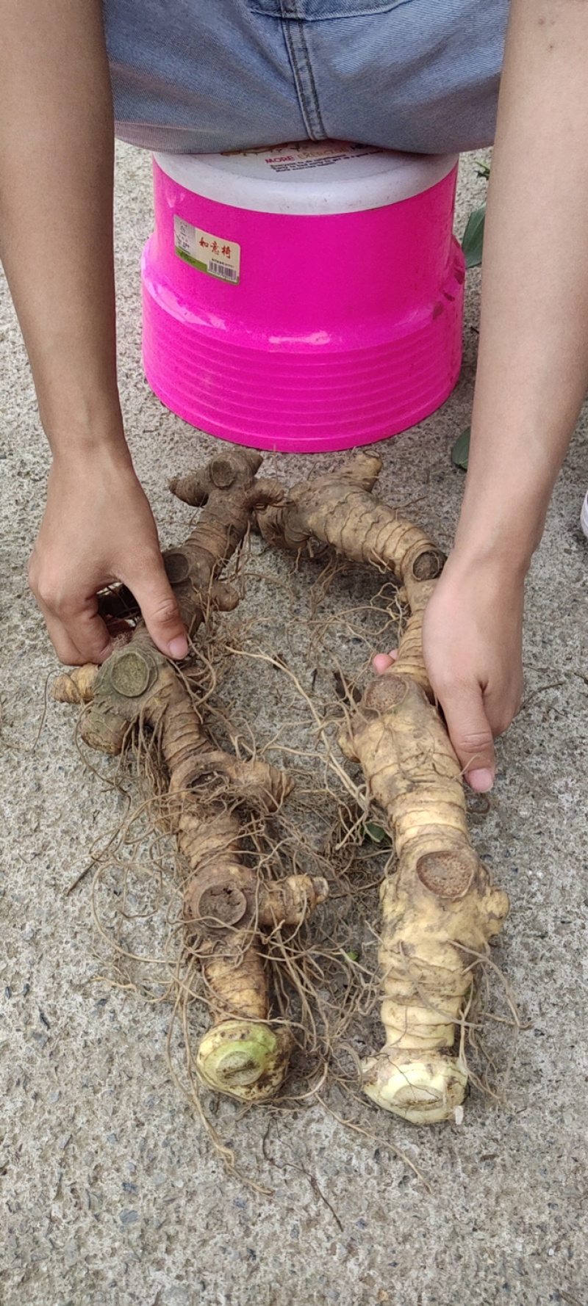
farther of the spot at pixel 123,998 and the spot at pixel 295,342: the spot at pixel 295,342
farther of the spot at pixel 319,396 and the spot at pixel 195,601: the spot at pixel 319,396
the pink plastic bucket range from camera: 1.33 meters
est. distance the spot at pixel 295,342 to the pink plastic bucket located at 302,293: 0.04 meters
